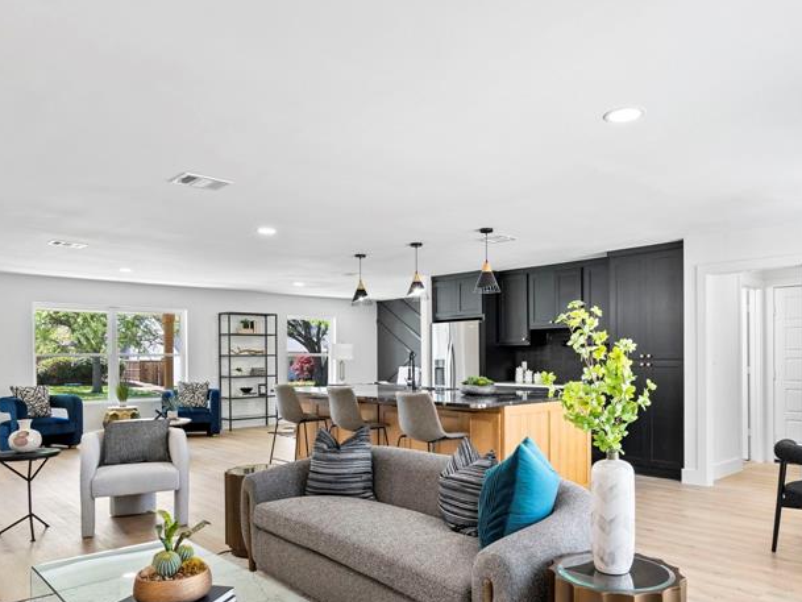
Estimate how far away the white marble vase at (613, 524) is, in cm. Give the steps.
Edge pixels: (612, 458), (613, 576)
Actual span ≈ 38.5 cm
Apparent span = √((613 − 612)² + (576 − 458)²) = 118 px
Focal length ≈ 660 px
Distance from the camera = focal length × actual span / apparent span = 660 × 38.5 / 118 = 215.3 cm
